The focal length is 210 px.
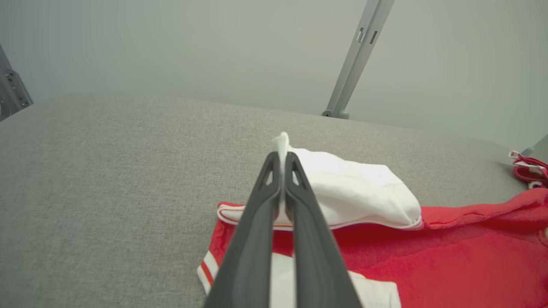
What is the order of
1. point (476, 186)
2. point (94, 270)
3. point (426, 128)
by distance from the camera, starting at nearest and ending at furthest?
point (94, 270)
point (476, 186)
point (426, 128)

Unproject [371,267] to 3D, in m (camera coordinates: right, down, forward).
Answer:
(0.092, 0.113, 0.193)

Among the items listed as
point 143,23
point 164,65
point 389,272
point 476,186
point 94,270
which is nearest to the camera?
point 94,270

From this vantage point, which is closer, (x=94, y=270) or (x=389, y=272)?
(x=94, y=270)

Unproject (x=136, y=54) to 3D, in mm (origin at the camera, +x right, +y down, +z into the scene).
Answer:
(-386, -261, 575)

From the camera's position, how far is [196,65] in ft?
1.985

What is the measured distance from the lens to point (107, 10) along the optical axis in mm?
501

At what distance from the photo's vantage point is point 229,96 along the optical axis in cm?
67.4

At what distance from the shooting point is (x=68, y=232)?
16.4cm

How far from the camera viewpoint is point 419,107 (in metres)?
0.752

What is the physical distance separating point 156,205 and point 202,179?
5.1 cm

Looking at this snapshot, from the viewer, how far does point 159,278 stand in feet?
0.504

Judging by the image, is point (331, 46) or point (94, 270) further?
point (331, 46)

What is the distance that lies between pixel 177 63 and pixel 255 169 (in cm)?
50.7

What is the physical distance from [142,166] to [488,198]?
1.564ft

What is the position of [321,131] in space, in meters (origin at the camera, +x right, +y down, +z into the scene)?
(0.082, -0.027, 0.358)

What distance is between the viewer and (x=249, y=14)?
0.534 m

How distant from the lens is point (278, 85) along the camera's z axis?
66.0 centimetres

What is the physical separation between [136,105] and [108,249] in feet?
0.783

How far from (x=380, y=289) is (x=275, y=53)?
0.586 metres

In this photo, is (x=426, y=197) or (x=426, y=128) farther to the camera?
(x=426, y=128)

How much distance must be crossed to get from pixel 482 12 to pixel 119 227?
0.949 meters

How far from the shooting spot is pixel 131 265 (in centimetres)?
15.6
